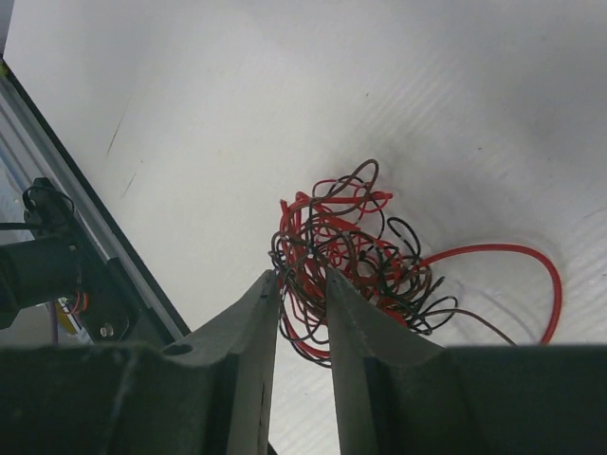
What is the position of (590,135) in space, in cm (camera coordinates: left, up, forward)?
(-12.3, 4.2, 15.8)

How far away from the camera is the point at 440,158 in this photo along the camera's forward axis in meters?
0.191

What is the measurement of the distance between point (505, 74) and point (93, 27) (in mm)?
332

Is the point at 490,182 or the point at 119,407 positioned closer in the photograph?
the point at 119,407

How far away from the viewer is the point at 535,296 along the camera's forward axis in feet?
0.587

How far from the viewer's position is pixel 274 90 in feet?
0.771

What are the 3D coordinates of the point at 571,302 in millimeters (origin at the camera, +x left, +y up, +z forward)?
(-125, -33, 172)

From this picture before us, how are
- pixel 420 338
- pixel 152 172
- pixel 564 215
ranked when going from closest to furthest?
pixel 420 338
pixel 564 215
pixel 152 172

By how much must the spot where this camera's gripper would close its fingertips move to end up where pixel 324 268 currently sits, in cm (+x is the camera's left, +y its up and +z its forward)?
(-1.2, -0.1, 4.1)

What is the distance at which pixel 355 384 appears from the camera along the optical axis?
7.0 cm

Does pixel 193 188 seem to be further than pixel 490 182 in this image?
Yes

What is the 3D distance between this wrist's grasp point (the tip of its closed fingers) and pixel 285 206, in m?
0.077

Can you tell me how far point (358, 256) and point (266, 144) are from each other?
9.7cm

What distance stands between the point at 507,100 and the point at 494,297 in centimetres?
9.6

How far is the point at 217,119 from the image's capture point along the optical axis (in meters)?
0.263

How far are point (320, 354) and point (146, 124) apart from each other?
228 millimetres

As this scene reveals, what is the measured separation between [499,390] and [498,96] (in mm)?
179

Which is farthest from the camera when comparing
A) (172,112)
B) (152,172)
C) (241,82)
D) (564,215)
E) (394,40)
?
(152,172)

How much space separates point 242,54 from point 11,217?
15.00 inches

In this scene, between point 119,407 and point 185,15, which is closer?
point 119,407

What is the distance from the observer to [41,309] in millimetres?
442

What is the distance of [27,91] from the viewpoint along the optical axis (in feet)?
1.298

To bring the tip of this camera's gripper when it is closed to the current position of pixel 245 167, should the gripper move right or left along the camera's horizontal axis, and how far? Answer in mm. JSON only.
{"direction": "left", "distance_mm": 40}

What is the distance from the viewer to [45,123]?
39.4 centimetres

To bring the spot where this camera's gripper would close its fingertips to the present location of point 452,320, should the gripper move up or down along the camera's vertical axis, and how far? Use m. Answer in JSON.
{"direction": "down", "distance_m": 0.031}

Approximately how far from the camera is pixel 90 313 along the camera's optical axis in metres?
0.374

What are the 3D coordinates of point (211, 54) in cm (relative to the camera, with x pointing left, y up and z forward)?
(6.5, 12.4, 25.7)
